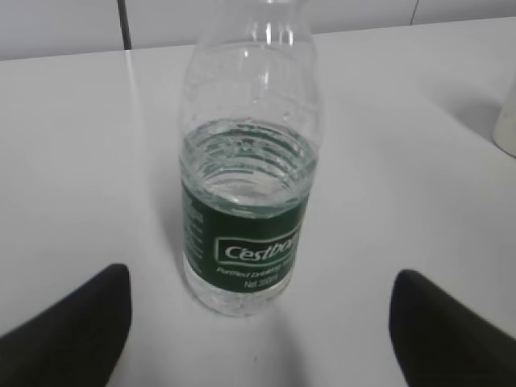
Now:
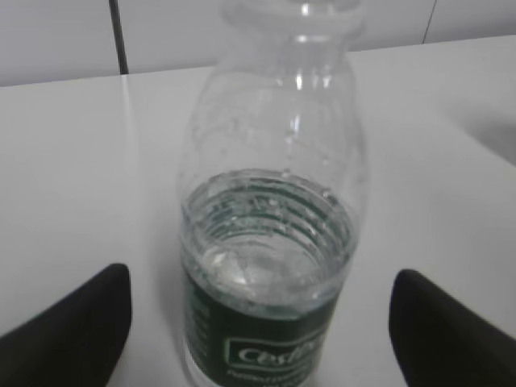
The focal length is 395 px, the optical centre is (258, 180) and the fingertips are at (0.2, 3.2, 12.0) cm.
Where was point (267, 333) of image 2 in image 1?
[247, 231]
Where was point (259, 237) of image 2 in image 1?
[245, 174]
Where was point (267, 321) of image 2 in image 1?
[246, 219]
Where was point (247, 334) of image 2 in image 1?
[231, 233]
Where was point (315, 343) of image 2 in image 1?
[285, 246]
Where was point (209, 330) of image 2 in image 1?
[203, 235]
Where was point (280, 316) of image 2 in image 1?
[257, 215]
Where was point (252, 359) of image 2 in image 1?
[236, 256]
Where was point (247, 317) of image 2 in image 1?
[231, 216]
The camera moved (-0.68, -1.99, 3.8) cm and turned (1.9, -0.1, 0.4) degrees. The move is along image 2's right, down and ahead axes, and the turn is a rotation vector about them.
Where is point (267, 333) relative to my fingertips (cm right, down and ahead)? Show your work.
In image 1: (247, 231)
Lens distortion: small
With the camera's turn undone = (247, 231) rotated by (-1.9, 0.1, -0.4) degrees = (248, 244)
Shift in y = 244 - 333 = -89 px
Pixels from centre = 244 - 180 = 64 px
Depth = (focal length * move down - pixels from centre * move ahead) / shift = (395 * (-1.99) - 64 * 3.8) / (-89) = (-786.05 - 243.2) / (-89) = -1029.25 / (-89) = 11.6 cm
Right of the camera = (x - centre x) * depth / focal length = (267 - 258) * 11.6 / 395 = 0.3 cm
Down from the camera = (y - centre y) * depth / focal length = (333 - 180) * 11.6 / 395 = 4.5 cm
From the fingertips = (right, down, depth) - fingertips = (0.3, 4.5, 11.6) - (0.2, 3.2, 12.0) = (0.1, 1.3, -0.4) cm
Between the fingers? maybe
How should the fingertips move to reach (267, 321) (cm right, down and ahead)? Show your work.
In image 1: (246, 219)
Lens distortion: small
With the camera's turn undone = (246, 219) rotated by (-1.9, 0.1, -0.4) degrees = (247, 232)
Shift in y = 232 - 321 = -89 px
Pixels from centre = 232 - 180 = 52 px
Depth = (focal length * move down - pixels from centre * move ahead) / shift = (395 * (-1.99) - 52 * 3.8) / (-89) = (-786.05 - 197.6) / (-89) = -983.65 / (-89) = 11.1 cm
Right of the camera = (x - centre x) * depth / focal length = (267 - 258) * 11.1 / 395 = 0.3 cm
Down from the camera = (y - centre y) * depth / focal length = (321 - 180) * 11.1 / 395 = 4.0 cm
From the fingertips = (right, down, depth) - fingertips = (0.3, 4.0, 11.1) - (0.2, 3.2, 12.0) = (0.1, 0.8, -0.9) cm
Between the fingers? yes
